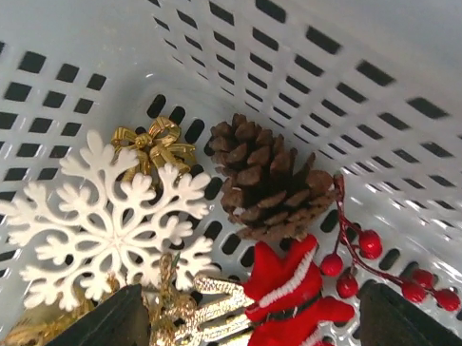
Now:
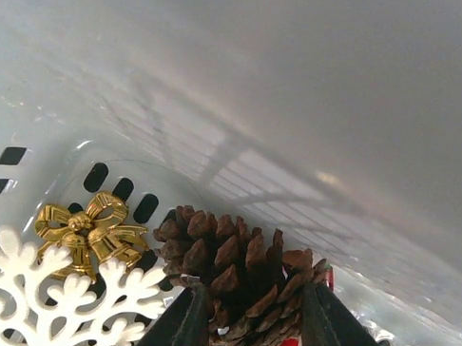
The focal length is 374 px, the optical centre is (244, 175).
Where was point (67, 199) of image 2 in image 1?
[135, 123]
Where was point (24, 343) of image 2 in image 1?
[103, 227]
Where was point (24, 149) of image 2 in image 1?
[104, 78]
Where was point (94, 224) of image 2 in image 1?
[155, 142]
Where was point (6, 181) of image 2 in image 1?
[91, 102]
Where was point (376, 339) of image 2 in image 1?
[388, 249]
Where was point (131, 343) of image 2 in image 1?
[181, 238]
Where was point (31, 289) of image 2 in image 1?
[109, 182]
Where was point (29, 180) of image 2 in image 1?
[108, 104]
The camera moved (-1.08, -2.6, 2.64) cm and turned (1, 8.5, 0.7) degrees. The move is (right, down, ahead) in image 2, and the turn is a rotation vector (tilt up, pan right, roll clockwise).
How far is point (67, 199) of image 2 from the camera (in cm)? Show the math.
Match in image 1: (135, 123)
Lens distortion: small
With the camera's turn undone = (135, 123) rotated by (-1, -8.5, -0.7) degrees = (71, 129)
Parallax in y = 129 - 199 = -70 px
Pixels from centre = 129 - 175 = -46 px
Depth = (focal length × move down - pixels from centre × move ahead) / parallax = (374 × (-2.6) - (-46) × 2.64) / (-70) = (-972.4 - (-121.44)) / (-70) = -850.96 / (-70) = 12.2 cm
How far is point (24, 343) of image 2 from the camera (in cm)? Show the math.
Match in image 1: (103, 227)
Lens distortion: small
With the camera's turn undone = (103, 227) rotated by (-1, -8.5, -0.7) degrees = (36, 240)
Parallax in y = 240 - 343 = -103 px
Pixels from centre = 240 - 175 = 65 px
Depth = (focal length × move down - pixels from centre × move ahead) / parallax = (374 × (-2.6) - 65 × 2.64) / (-103) = (-972.4 - 171.6) / (-103) = -1144 / (-103) = 11.1 cm
